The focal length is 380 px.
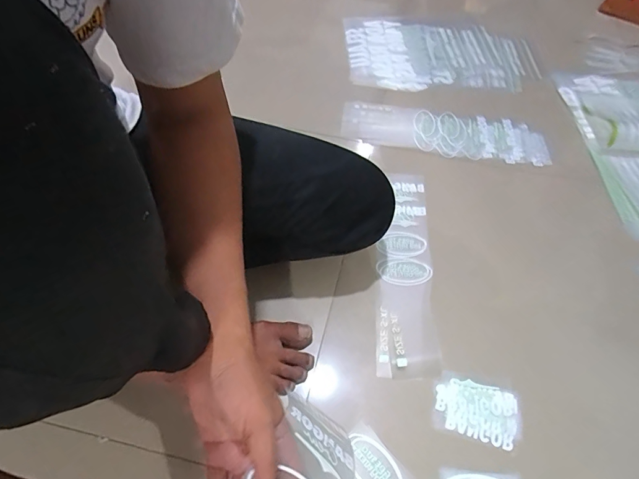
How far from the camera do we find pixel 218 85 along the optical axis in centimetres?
39.5

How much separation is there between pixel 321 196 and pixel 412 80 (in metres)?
0.527

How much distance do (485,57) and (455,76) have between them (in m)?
0.106

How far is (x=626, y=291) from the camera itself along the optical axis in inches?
22.16

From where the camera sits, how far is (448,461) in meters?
0.442

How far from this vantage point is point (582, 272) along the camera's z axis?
576 mm

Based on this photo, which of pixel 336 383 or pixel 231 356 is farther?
pixel 336 383

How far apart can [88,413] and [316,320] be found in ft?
0.994

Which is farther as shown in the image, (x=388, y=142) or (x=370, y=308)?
(x=388, y=142)

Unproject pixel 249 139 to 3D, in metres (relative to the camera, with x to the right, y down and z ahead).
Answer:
(-0.086, -0.124, 0.483)

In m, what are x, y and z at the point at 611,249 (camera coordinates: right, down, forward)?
(0.483, 0.017, 0.603)

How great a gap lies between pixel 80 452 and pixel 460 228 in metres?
0.614

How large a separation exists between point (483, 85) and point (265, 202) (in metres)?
0.668

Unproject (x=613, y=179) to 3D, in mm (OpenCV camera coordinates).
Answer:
(564, -116, 703)

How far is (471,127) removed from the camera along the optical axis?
77.8 cm

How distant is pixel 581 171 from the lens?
0.723m

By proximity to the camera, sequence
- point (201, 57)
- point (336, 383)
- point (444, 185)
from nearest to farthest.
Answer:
1. point (201, 57)
2. point (336, 383)
3. point (444, 185)

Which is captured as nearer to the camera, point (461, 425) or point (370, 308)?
point (461, 425)

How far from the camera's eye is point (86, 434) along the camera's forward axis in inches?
18.33

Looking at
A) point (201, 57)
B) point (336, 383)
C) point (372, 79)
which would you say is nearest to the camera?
point (201, 57)

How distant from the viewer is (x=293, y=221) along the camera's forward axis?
46.5 centimetres

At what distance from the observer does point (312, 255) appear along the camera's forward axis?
0.526m

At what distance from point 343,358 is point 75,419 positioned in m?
0.337
